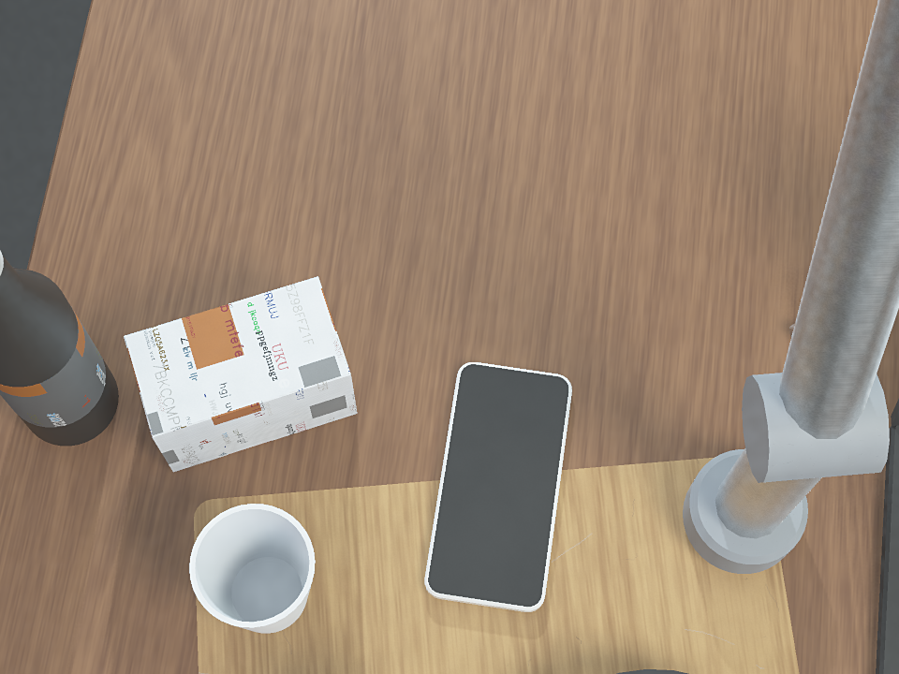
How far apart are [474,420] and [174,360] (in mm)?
187

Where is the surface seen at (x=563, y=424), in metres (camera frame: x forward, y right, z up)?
(0.942, 0.070, -0.054)

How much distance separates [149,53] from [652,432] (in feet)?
1.382

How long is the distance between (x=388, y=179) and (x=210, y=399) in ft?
0.704

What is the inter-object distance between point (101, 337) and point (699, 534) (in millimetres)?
388

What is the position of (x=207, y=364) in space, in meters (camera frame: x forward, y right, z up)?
(0.883, -0.139, -0.016)

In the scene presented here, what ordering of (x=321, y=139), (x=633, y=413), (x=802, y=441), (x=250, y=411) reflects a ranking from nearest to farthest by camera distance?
(x=802, y=441) < (x=250, y=411) < (x=633, y=413) < (x=321, y=139)

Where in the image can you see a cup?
(253, 567)

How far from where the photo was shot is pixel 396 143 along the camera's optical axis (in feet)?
3.337

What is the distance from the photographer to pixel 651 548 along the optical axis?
0.925 m

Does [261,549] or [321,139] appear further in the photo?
[321,139]

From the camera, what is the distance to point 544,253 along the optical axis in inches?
39.01

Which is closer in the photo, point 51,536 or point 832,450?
point 832,450

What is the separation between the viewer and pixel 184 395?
876 mm

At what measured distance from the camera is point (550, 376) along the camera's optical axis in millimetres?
953

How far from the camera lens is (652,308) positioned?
0.978 m

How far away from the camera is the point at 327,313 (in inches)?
35.21

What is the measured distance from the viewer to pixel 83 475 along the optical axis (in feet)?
3.076

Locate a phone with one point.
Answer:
[499,488]
